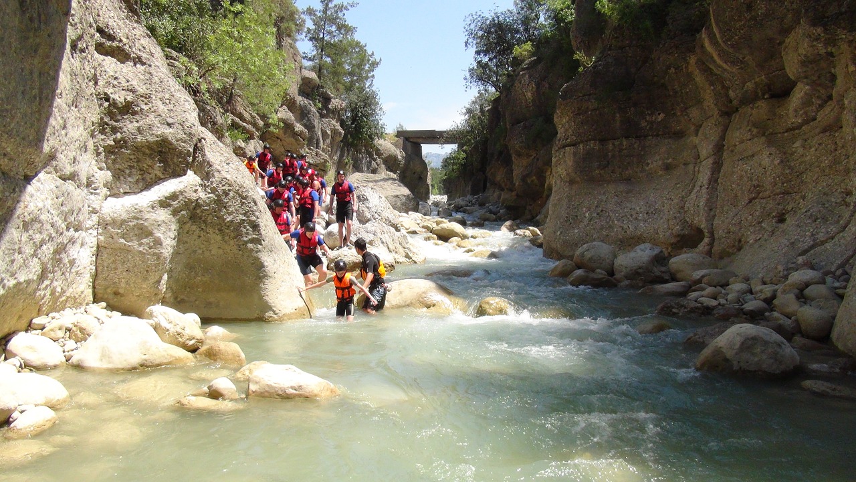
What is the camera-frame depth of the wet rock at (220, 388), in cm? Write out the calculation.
Edge pixels: (206, 387), (236, 388)
True span across the line of sight ≈ 22.4 cm
Span in the image = √((236 - 206)² + (388 - 387)²) = 30 px
Focal length ≈ 550 px
Depth = focal length × true span / span in the image = 550 × 22.4 / 30 = 410.7 cm
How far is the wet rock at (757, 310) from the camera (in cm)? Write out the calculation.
Edge pixels: (742, 311), (768, 305)
True span across the line of sight ≈ 37.4 cm
Span in the image = √((768 - 742)² + (311 - 305)²) = 27 px
Depth = focal length × true span / span in the image = 550 × 37.4 / 27 = 761.9 cm
